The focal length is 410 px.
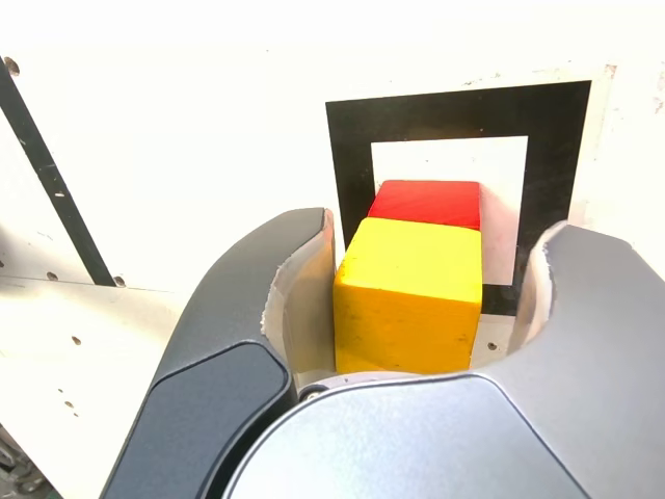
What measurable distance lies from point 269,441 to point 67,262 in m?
0.287

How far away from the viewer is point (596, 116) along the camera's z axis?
14.4 centimetres

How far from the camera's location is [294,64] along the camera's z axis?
16.6 cm

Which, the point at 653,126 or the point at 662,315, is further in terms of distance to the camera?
the point at 653,126

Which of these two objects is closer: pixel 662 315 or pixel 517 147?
pixel 662 315

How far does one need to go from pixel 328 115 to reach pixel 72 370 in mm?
343

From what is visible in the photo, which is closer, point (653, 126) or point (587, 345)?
point (587, 345)

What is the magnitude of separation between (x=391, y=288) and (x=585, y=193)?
4.09 inches

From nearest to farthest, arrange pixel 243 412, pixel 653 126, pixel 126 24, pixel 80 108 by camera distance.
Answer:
pixel 243 412 → pixel 653 126 → pixel 126 24 → pixel 80 108

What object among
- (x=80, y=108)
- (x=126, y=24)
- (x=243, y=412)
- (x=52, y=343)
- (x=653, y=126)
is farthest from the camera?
(x=52, y=343)

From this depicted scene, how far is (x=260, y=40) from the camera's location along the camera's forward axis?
16.5 centimetres

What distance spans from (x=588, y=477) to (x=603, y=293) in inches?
1.46

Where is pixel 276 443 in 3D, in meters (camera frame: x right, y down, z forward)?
(-0.007, 0.026, 0.055)

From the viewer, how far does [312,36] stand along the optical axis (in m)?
0.159

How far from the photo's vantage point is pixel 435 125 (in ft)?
0.532

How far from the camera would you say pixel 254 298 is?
0.271 ft

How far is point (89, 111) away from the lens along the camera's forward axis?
0.209 meters

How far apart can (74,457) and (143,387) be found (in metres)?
0.239

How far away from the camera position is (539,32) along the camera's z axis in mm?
137

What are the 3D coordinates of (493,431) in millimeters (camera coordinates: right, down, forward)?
(22, 24, 53)

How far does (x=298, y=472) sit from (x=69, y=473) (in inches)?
24.37

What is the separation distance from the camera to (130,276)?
269mm

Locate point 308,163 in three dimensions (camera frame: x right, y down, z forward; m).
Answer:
(-0.010, -0.040, 0.188)
